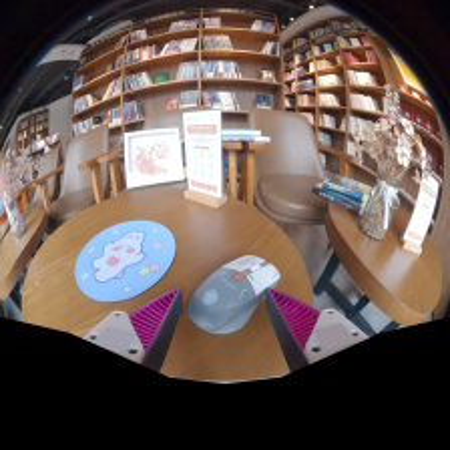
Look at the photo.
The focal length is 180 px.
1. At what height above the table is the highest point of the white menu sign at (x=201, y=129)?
20.2 cm
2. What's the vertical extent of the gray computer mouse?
3.5 cm
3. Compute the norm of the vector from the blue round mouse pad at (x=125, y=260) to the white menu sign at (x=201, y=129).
29.7 cm
